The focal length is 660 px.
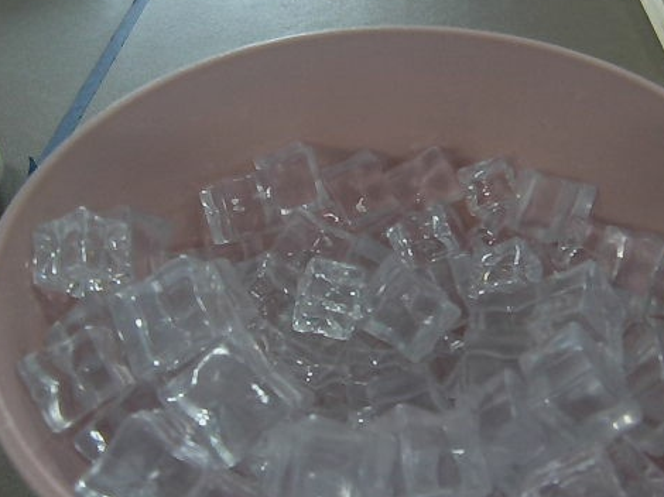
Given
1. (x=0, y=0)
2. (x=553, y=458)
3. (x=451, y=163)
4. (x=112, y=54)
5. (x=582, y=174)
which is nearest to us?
(x=553, y=458)

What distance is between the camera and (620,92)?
0.670 feet

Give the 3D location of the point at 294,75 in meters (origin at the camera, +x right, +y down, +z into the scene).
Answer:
(-0.013, -0.061, 0.232)

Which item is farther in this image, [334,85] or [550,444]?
[334,85]

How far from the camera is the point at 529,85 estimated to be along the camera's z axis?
22.3cm

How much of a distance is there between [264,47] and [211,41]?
22.2cm

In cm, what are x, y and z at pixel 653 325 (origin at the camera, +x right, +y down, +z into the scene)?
(9.0, 2.1, 17.8)

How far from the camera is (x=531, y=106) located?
0.225m

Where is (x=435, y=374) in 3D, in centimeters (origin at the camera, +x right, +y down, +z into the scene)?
(3.0, 3.7, 19.0)

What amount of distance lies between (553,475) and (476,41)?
147 mm

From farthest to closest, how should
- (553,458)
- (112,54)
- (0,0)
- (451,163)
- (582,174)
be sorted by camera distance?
(0,0), (112,54), (451,163), (582,174), (553,458)

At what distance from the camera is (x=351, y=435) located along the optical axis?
6.43 inches

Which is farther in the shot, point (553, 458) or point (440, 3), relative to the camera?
point (440, 3)

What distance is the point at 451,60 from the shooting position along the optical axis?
0.229 m

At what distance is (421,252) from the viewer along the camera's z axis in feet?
0.738

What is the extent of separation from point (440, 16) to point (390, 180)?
0.231 meters

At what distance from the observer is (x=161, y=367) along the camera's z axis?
7.08 inches

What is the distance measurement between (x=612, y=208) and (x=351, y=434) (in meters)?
0.119

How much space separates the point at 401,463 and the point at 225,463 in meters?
0.042

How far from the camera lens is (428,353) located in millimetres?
193

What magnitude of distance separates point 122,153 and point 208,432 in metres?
0.098

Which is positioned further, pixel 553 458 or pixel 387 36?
pixel 387 36

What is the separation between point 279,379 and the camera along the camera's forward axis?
0.580 feet
